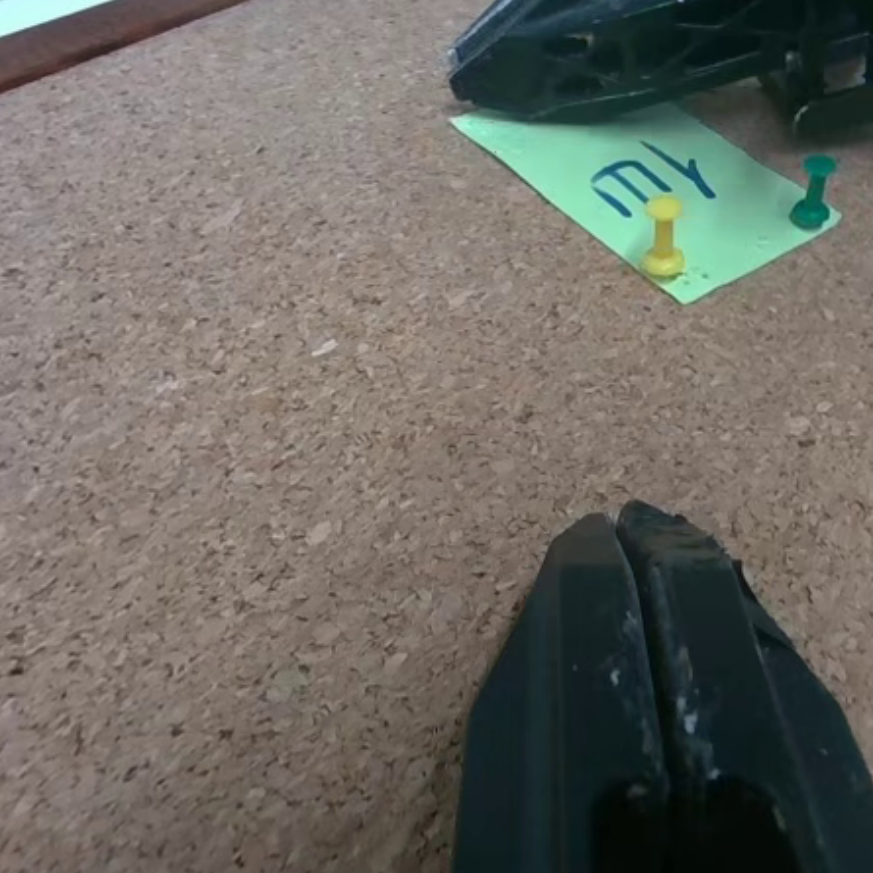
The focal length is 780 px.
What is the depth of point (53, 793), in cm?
8.3
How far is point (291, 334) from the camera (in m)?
0.127
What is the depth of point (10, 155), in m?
0.151
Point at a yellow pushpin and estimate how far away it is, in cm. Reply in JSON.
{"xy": [666, 236], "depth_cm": 14.0}
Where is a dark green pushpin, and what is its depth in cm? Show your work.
Position in the image: (815, 191)
Opposite edges: (805, 230), (825, 156)
Apparent span = √((825 - 805)² + (230 - 156)²) = 77 px
Real span ≈ 1.6 cm
Distance = focal length × real span / apparent span = 780 × 1.6 / 77 = 16.2 cm
